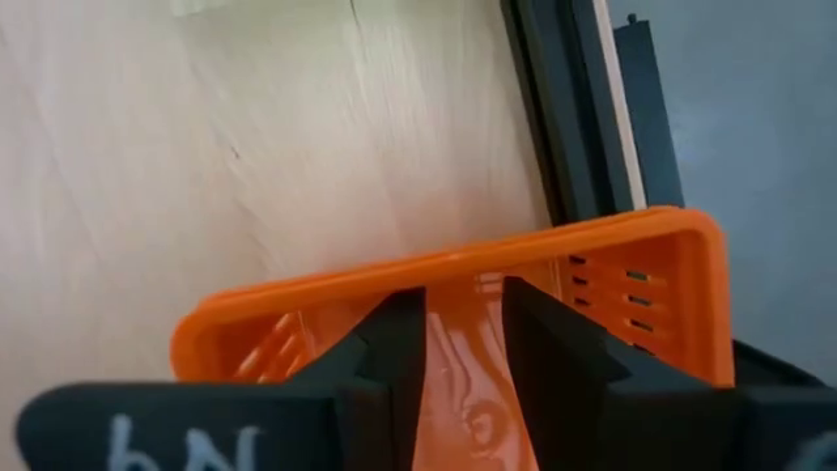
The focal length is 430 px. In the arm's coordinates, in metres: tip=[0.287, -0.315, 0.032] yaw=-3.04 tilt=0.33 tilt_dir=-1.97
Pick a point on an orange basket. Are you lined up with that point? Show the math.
Orange basket: pixel (632, 266)
Where the gripper would land: (436, 288)
Gap right in the image: about 0.040 m
Gap up in the image: about 0.012 m
Image right, in the arm's axes = (cos(yaw), sin(yaw)) = (cos(-3.04), sin(-3.04)) = (-0.995, -0.101)
Image up, in the arm's axes = (-sin(yaw), cos(yaw)) = (0.101, -0.995)
Move = gap right * image right + gap up * image up = 0.040 * (-0.995, -0.101) + 0.012 * (0.101, -0.995) = (-0.039, -0.016) m
Goal = tip + move = (0.287, -0.315) + (-0.039, -0.016) = (0.248, -0.331) m
Length of the move = sqrt((-0.039)^2 + (-0.016)^2) = 0.042 m
Lined up (within 0.02 m)? 0.042 >= 0.02, so no
